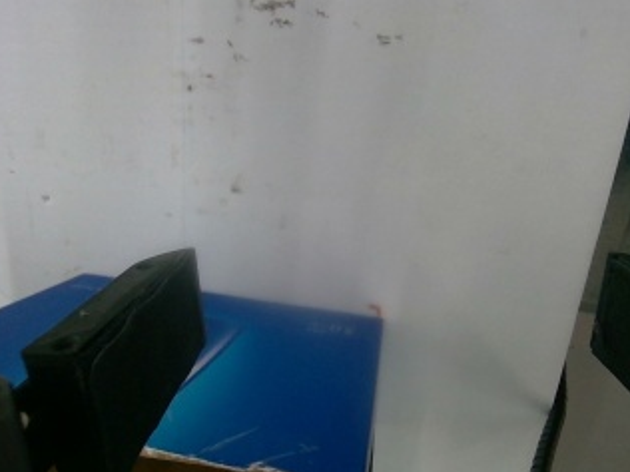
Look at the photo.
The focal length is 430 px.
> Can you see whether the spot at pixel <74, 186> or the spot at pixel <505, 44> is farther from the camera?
The spot at pixel <74, 186>
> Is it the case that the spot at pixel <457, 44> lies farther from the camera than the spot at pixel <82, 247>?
No
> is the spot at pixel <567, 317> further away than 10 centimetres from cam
Yes
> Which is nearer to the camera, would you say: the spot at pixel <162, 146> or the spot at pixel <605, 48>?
The spot at pixel <605, 48>
